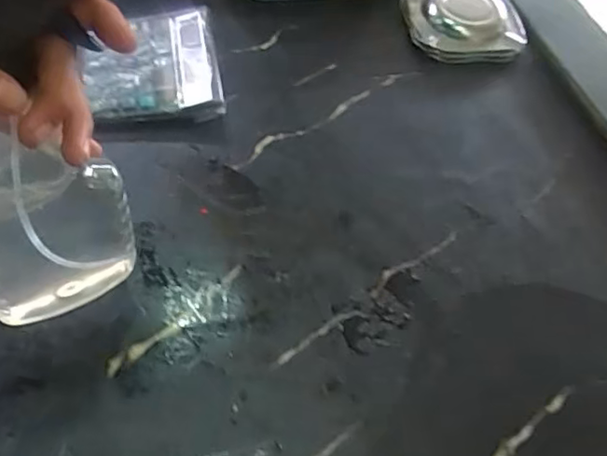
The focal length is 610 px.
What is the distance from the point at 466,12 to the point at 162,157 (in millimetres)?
352

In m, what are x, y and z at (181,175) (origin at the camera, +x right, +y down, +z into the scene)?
(-0.102, -0.044, 0.500)

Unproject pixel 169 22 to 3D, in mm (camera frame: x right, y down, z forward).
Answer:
(-131, -201, 569)

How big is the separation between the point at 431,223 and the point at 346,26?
236 millimetres

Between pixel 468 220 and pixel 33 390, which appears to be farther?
pixel 468 220

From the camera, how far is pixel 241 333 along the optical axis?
44.9cm

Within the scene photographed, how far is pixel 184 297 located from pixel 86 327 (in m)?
0.07

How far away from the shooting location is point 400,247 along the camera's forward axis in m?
0.50

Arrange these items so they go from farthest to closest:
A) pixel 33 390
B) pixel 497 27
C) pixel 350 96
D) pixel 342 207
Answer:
pixel 497 27
pixel 350 96
pixel 342 207
pixel 33 390

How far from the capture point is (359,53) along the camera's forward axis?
2.001 feet

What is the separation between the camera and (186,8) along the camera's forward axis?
22.76 inches

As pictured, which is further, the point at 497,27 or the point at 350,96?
the point at 497,27

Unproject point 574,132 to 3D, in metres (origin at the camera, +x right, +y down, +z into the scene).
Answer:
(0.240, -0.090, 0.596)

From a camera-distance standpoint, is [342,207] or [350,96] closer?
[342,207]

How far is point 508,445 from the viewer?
447mm

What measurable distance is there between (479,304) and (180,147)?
0.863ft

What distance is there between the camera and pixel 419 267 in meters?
0.50

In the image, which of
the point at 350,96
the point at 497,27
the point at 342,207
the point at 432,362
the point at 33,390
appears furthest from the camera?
the point at 497,27

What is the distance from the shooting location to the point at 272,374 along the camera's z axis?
44.0cm

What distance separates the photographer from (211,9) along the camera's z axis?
0.59 m

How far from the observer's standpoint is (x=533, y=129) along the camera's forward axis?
23.17 inches

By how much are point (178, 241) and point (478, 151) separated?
27.5 centimetres
